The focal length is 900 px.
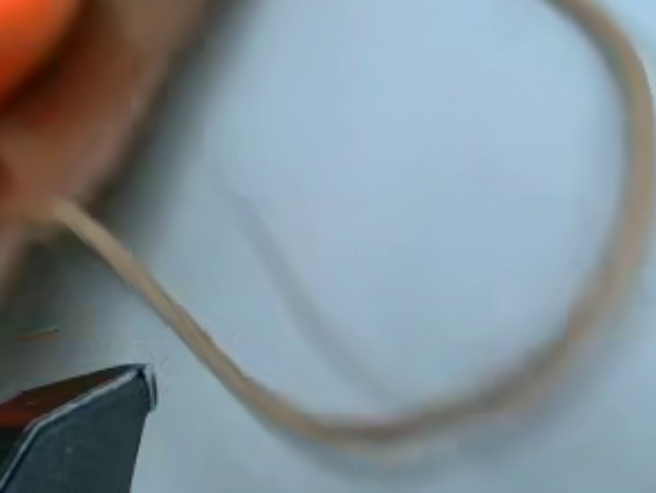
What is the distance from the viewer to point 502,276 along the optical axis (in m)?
0.122

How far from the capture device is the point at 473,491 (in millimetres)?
113

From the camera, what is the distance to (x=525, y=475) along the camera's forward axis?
0.364 ft

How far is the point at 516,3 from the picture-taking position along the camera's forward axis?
14.1 centimetres

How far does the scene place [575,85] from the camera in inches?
5.11

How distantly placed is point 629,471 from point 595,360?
1.5 centimetres

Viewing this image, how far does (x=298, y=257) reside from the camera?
13.9 cm

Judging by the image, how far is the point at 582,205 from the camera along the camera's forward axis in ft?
0.397

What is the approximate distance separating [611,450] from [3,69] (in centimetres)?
11.7

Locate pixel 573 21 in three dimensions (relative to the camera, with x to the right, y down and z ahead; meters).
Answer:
(0.037, -0.034, 0.134)

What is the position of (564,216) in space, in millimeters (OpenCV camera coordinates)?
(33, -4, 122)

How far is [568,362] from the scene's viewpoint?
0.113 metres

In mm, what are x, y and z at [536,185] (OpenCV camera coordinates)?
(30, -9, 126)

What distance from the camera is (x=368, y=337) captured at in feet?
0.418

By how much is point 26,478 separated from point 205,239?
3.14 inches
